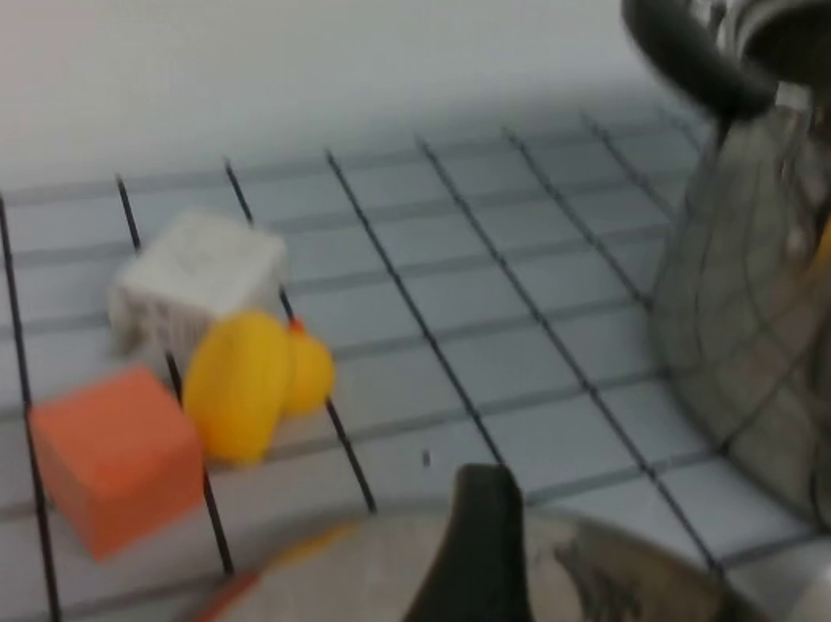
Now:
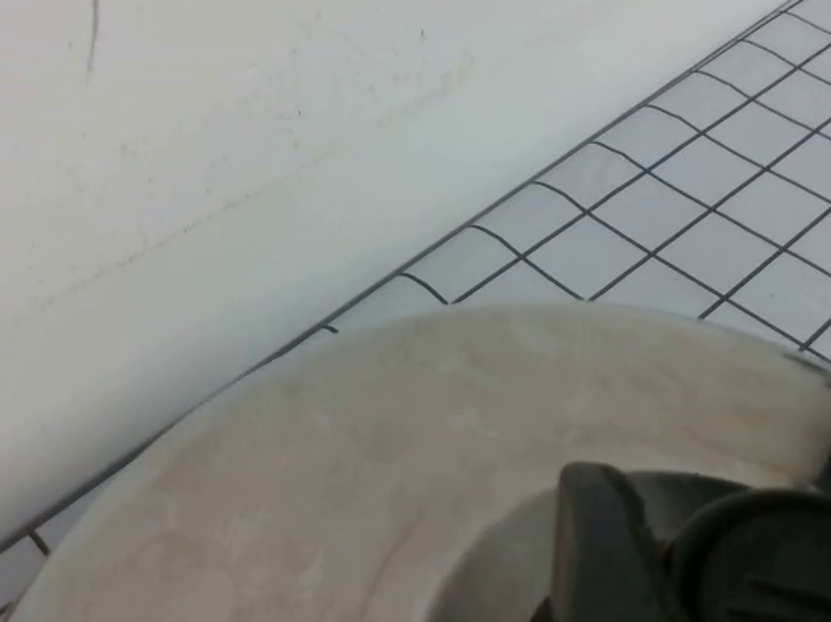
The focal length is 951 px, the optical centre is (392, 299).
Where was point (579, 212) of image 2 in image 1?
out of view
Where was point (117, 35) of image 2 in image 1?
out of view
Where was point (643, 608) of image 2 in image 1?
on the gripper
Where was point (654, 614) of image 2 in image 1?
on the gripper
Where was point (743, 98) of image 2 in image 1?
out of view
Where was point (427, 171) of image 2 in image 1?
out of view
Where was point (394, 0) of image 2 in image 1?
out of view
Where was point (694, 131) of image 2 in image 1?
out of view
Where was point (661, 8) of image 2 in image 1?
out of view
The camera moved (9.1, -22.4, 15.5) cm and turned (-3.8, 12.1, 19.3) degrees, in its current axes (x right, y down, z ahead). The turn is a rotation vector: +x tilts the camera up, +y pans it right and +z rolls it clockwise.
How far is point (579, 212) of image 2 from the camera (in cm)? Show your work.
Match in image 1: out of view, so can't triangulate
Estimated depth ≈ 48.9 cm
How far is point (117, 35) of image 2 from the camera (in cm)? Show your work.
Match in image 1: out of view, so can't triangulate
Estimated depth ≈ 29.6 cm
